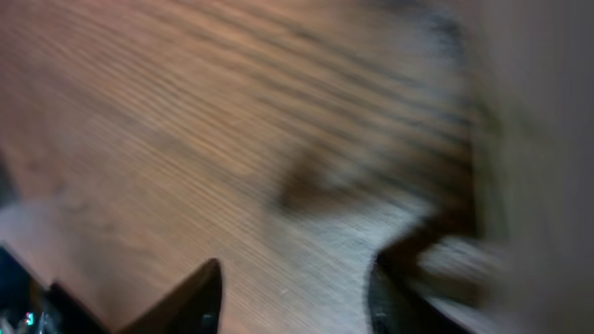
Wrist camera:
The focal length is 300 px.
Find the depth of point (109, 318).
~28.9 centimeters
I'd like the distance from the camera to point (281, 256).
~12.0 centimeters
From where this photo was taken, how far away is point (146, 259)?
~19.0 centimeters
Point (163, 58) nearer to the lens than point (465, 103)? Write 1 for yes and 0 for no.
0
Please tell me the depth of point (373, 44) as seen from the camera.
~7.2 centimeters
